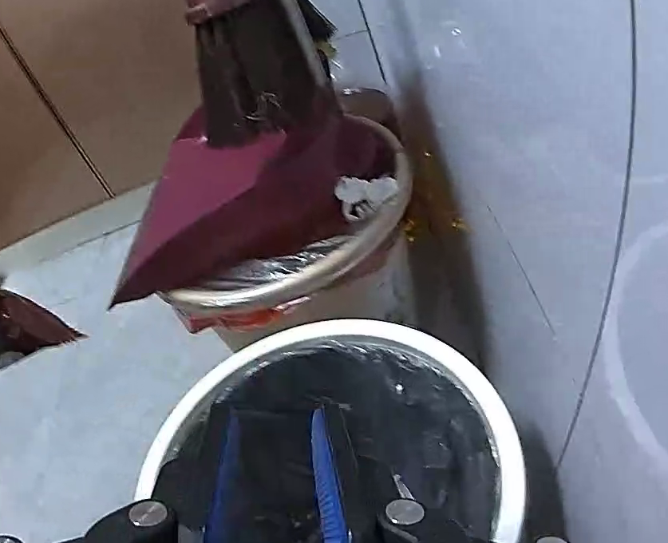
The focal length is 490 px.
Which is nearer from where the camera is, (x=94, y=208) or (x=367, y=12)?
(x=367, y=12)

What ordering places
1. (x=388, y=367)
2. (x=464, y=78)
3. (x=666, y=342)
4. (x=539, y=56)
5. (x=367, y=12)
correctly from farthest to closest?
(x=367, y=12) > (x=388, y=367) > (x=464, y=78) > (x=539, y=56) > (x=666, y=342)

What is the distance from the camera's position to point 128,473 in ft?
2.059

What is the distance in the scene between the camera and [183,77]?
845 millimetres

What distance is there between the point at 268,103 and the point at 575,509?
338 mm

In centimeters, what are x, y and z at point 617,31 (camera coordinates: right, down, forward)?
(8.1, -6.7, 10.9)

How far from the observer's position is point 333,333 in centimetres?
35.2

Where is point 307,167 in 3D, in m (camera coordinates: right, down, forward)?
(-0.019, -0.079, 0.369)

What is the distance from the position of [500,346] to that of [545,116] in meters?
0.293

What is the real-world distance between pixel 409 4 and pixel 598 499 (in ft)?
1.203

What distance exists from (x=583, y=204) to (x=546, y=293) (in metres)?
0.099

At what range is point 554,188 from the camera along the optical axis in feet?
0.680

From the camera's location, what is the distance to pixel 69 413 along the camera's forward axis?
2.412 ft

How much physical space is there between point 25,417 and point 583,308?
2.987ft

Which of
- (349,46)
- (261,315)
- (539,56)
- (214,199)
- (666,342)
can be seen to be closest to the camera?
(666,342)

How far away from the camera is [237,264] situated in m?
0.405

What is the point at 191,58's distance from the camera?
821 millimetres

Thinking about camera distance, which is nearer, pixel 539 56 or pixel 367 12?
pixel 539 56

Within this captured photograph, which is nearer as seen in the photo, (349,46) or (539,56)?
(539,56)

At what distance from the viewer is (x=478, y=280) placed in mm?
479

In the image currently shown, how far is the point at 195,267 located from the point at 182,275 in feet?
0.052

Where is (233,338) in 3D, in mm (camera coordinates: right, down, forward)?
(-89, 59, 429)

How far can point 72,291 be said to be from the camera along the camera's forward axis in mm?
972
